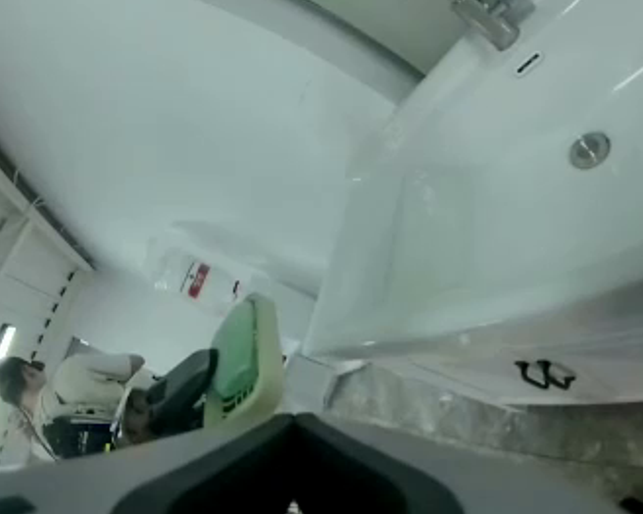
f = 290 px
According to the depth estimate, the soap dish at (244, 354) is 21.0 centimetres from the camera.
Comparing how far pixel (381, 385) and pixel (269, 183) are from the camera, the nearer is pixel (269, 183).
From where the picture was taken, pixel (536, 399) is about 60.6 centimetres away.
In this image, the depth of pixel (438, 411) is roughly 111.4 centimetres.
